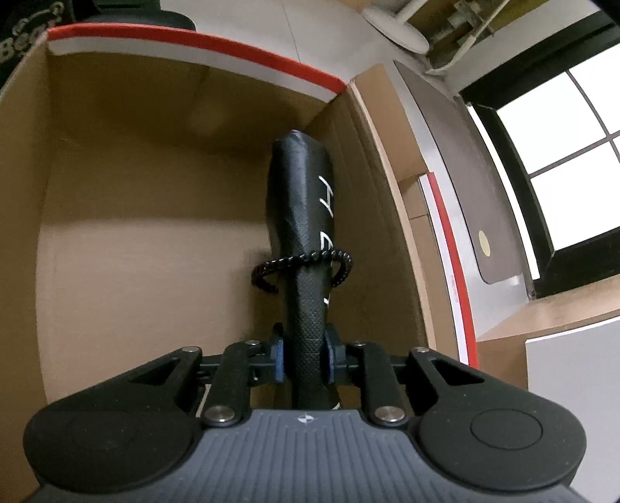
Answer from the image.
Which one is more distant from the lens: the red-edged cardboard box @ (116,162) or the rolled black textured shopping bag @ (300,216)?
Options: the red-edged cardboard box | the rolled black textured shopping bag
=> the red-edged cardboard box
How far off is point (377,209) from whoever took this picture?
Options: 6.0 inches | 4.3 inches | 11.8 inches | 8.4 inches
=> 6.0 inches
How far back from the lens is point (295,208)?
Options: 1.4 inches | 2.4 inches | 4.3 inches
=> 4.3 inches
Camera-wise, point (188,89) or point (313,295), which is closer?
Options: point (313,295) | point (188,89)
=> point (313,295)
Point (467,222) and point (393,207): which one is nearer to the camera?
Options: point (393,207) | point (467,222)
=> point (393,207)
